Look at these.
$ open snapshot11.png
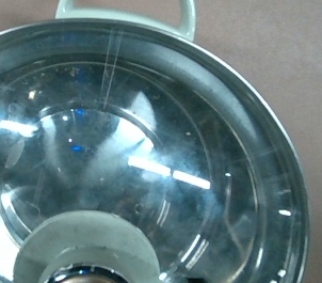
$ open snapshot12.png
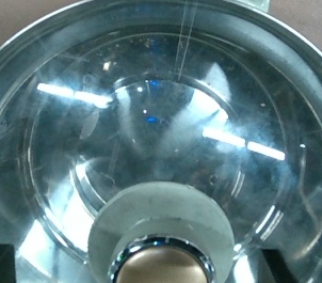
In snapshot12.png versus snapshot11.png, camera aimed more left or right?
left

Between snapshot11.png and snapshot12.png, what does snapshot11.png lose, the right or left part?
left

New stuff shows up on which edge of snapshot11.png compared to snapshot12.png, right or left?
right

